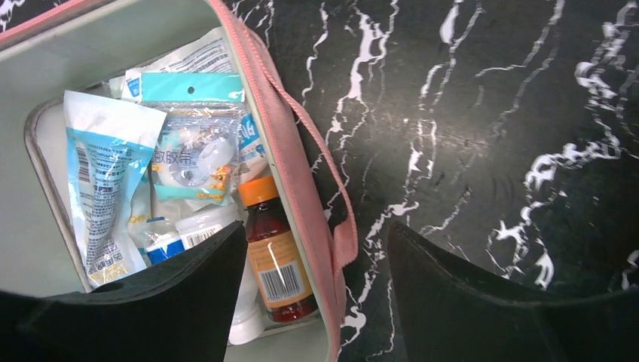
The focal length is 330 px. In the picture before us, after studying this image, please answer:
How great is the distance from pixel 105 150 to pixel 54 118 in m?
0.079

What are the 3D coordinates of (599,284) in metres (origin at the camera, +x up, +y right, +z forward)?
(-0.074, 0.207, 0.239)

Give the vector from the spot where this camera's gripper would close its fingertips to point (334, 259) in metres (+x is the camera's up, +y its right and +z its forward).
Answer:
(-0.036, 0.018, 0.083)

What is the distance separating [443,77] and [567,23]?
0.296 feet

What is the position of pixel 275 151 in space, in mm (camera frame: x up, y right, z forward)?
(17, -23, 169)

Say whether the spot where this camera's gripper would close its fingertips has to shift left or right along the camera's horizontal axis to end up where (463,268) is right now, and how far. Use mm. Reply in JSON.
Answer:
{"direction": "right", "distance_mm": 48}

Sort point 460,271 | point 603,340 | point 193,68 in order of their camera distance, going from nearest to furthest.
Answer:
point 603,340 → point 460,271 → point 193,68

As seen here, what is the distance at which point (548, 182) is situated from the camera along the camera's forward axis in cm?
23.8

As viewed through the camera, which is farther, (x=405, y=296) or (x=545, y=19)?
(x=545, y=19)

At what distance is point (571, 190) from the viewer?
23.6cm

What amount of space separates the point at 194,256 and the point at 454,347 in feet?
0.246

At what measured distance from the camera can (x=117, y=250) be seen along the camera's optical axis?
23.8cm

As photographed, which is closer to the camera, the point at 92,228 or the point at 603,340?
the point at 603,340

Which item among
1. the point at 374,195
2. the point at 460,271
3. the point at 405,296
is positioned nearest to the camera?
the point at 460,271

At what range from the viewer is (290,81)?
0.257 m

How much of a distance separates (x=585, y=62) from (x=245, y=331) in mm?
310

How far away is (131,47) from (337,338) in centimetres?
23.1

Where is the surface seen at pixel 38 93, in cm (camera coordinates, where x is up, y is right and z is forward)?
(6.8, -20.8, 23.9)

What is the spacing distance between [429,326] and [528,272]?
0.203 meters

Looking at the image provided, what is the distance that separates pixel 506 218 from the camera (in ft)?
0.802

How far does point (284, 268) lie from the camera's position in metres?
0.219

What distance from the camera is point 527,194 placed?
0.790 feet

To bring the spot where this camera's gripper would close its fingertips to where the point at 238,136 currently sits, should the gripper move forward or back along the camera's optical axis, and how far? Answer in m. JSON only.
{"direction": "forward", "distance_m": 0.072}

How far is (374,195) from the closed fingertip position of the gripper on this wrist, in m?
0.119

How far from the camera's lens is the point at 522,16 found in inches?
9.06

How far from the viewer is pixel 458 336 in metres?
0.072

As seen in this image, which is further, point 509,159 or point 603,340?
point 509,159
